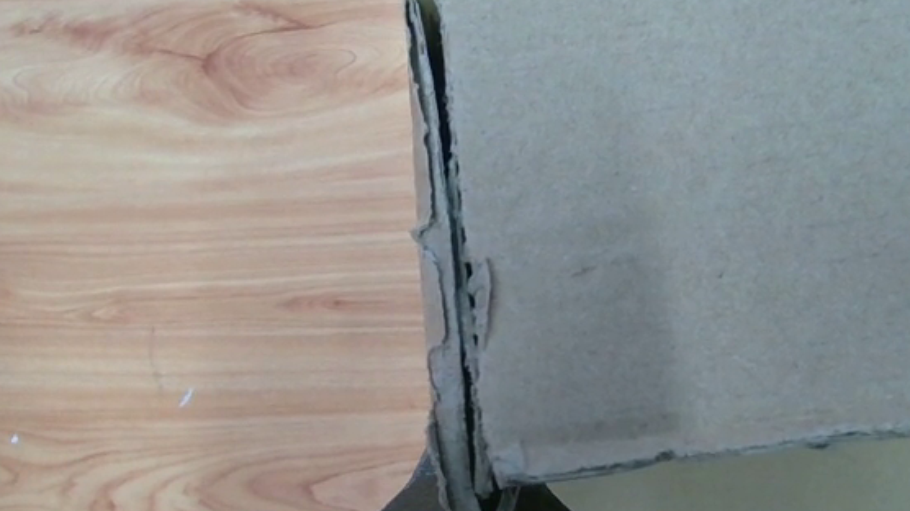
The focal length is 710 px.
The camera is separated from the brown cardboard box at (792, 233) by 7 cm.
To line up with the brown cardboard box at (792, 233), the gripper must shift right.
